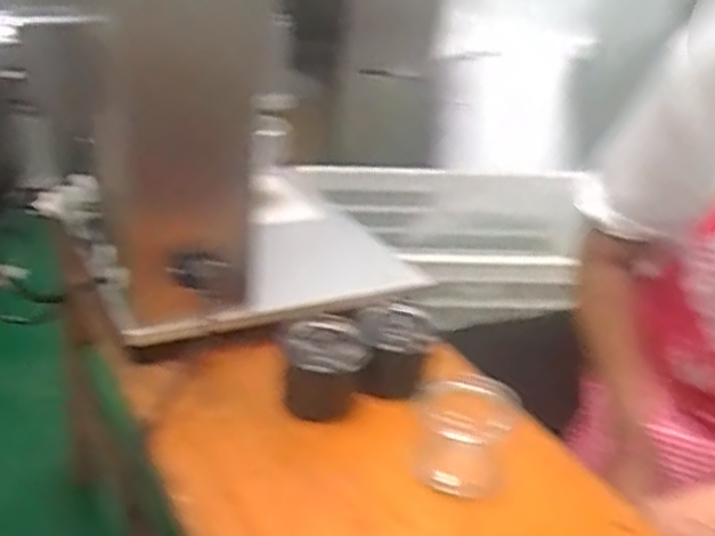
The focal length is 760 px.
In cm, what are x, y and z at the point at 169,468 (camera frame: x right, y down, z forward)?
(-13.5, 14.4, 52.2)

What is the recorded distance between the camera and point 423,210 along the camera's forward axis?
154.6cm

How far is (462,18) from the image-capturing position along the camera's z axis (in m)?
1.869

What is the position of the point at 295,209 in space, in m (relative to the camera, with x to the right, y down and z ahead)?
(-0.073, -0.066, 0.886)

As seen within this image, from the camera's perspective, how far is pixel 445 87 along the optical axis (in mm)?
1936

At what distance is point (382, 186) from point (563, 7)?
831 mm

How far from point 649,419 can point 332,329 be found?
402mm

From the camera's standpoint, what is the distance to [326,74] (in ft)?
5.912

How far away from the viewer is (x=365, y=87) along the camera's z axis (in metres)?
1.845

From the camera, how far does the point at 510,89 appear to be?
2042 millimetres

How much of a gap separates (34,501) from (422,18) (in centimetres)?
134.0

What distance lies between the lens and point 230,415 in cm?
58.8

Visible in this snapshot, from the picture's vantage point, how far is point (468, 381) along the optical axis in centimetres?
57.1

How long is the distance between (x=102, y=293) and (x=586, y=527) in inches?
16.50

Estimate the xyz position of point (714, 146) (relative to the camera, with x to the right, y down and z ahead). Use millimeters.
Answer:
(316, -105, 753)

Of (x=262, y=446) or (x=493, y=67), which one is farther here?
(x=493, y=67)

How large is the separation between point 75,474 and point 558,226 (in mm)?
1023

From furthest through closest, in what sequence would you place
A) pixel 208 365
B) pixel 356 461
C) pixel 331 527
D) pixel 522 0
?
pixel 522 0
pixel 208 365
pixel 356 461
pixel 331 527

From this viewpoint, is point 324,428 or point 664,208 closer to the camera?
point 324,428

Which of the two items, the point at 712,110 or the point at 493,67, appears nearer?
the point at 712,110

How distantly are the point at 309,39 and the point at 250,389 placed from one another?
127.9 cm

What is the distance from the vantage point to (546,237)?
5.166 feet

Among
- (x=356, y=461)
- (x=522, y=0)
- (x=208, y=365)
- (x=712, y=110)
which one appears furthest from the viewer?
(x=522, y=0)
